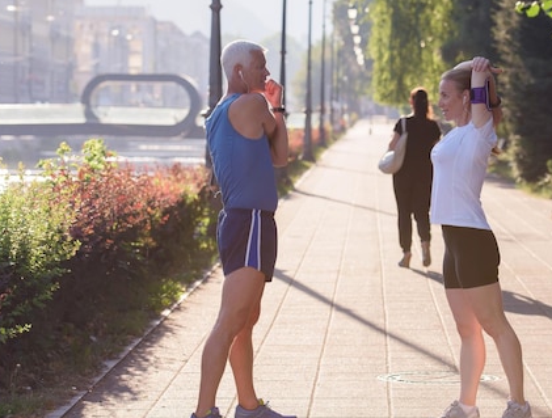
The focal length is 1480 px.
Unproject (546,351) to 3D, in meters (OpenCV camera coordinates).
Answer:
(1.71, 0.90, 9.31)

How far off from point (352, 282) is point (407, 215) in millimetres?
1434

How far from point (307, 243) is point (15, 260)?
10419 millimetres

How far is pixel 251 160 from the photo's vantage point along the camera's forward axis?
21.4 feet

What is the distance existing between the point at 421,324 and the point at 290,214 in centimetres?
1352

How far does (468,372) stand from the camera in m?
6.82

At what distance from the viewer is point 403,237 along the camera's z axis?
49.2 feet

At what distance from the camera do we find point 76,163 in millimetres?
14470

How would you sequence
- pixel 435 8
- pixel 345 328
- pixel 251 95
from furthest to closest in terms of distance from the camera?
pixel 435 8 > pixel 345 328 > pixel 251 95

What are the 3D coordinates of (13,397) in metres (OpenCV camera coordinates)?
(-1.34, 0.97, 7.61)

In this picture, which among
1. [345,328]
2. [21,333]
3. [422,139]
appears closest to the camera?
[21,333]

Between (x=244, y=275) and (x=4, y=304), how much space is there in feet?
5.72

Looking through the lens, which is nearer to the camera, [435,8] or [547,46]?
[547,46]

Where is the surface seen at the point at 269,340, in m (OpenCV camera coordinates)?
(-0.04, 0.88, 9.96)

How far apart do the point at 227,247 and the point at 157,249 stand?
717cm

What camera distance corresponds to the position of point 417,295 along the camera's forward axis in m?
12.6

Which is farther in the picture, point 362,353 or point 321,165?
point 321,165

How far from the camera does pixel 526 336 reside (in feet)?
32.9

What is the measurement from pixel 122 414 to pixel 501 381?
2.17 meters

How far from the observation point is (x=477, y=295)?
6639mm

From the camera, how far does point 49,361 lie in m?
8.58

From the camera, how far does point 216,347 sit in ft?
21.9

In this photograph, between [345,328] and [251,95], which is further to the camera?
[345,328]
